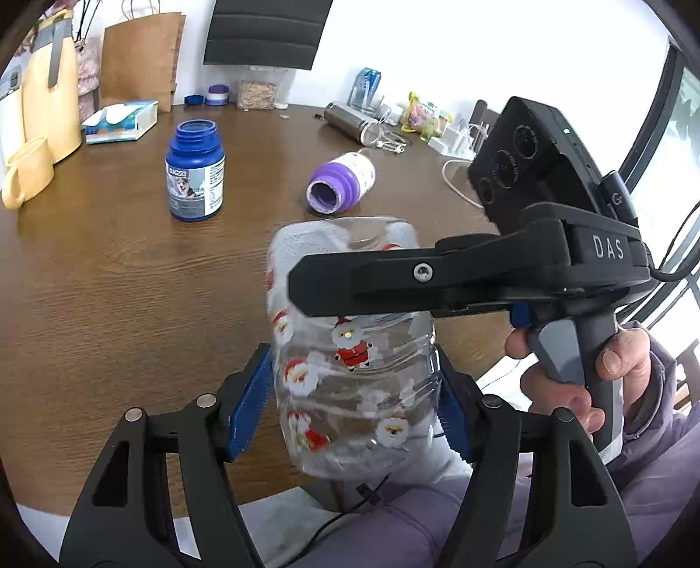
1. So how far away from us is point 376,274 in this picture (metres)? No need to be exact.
0.07
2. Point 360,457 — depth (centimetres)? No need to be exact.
9
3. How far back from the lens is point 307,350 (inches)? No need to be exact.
4
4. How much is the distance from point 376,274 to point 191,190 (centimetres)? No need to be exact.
23
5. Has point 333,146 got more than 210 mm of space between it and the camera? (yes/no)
yes
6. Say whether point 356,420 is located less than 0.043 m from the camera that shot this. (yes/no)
no
